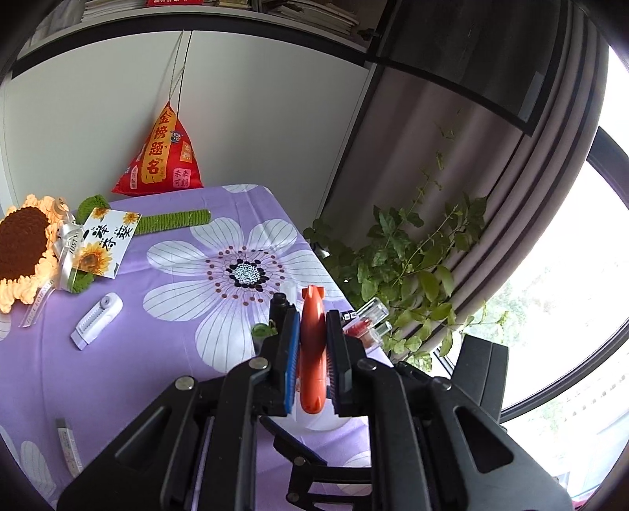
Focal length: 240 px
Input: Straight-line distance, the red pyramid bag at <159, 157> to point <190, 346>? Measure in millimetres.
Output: 356 millimetres
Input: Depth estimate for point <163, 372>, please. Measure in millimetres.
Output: 175 millimetres
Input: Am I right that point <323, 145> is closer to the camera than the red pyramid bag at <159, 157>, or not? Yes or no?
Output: No
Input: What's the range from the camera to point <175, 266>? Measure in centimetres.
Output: 26 centimetres
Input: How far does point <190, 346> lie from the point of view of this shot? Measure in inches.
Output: 8 inches
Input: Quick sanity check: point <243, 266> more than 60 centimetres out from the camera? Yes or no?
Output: No
